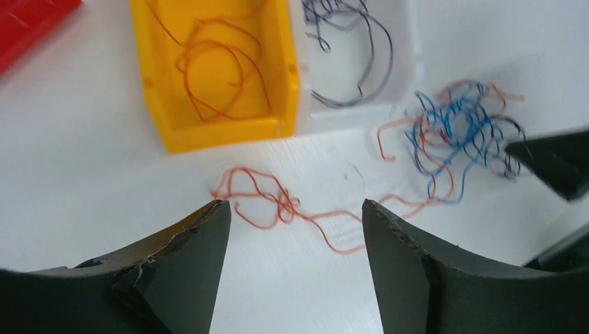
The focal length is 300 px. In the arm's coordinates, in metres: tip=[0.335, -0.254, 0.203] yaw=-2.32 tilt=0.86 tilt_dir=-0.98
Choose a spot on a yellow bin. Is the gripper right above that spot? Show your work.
Yellow bin: pixel (215, 44)
Spot straight below the gripper: (253, 178)
Offset right in the picture ≈ -0.039 m
Offset up in the picture ≈ 0.140 m
Picture right, in the arm's axes = (cos(yaw), sin(yaw)) = (cos(-2.32), sin(-2.32)) = (-0.681, -0.732)
Picture up, in the arm's axes = (-sin(yaw), cos(yaw)) = (0.732, -0.681)
Move = offset right × picture right + offset up × picture up = -0.039 × (-0.681, -0.732) + 0.140 × (0.732, -0.681) = (0.129, -0.067) m
Goal = tip + move = (0.335, -0.254) + (0.129, -0.067) = (0.464, -0.321) m
Distance to move = √(0.129² + (-0.067)²) = 0.145 m
Lined up (within 0.02 m)? 0.145 ≥ 0.02, so no
